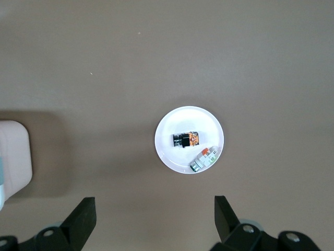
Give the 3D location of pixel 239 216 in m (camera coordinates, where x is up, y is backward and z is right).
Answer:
(-0.264, -0.591, 0.211)

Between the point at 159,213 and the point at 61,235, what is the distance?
21.13 inches

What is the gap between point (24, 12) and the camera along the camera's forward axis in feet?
1.763

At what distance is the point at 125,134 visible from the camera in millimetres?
571

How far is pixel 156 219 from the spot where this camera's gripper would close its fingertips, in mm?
490

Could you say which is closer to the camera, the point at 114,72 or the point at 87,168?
the point at 114,72

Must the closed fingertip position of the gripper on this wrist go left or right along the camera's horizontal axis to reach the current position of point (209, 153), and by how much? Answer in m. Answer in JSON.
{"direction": "right", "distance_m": 0.124}

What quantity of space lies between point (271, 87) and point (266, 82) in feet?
0.066

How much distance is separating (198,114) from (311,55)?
0.331 m

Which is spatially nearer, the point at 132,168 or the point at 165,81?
the point at 165,81

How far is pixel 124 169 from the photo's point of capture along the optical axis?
1.918ft

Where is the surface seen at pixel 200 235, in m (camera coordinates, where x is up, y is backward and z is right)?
(-0.328, -0.603, 0.098)

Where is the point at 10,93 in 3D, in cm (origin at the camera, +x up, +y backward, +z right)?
(9.3, -56.6, -44.6)

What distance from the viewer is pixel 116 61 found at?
1.787 feet

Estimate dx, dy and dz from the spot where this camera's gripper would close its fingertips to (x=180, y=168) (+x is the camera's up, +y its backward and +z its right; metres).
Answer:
(-0.061, -0.407, 0.047)

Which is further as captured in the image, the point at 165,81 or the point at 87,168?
the point at 87,168

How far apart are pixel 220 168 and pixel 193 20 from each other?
0.406 m

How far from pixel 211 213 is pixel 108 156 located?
34.4 cm

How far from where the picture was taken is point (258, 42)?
0.525 metres

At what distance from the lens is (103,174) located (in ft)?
1.931

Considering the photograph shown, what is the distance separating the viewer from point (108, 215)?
1.986ft

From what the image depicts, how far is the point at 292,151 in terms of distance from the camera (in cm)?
55.9

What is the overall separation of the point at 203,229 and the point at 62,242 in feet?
1.924

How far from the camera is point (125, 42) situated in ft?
1.763

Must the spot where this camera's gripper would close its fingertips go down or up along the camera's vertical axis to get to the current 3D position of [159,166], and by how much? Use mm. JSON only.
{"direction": "down", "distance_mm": 54}
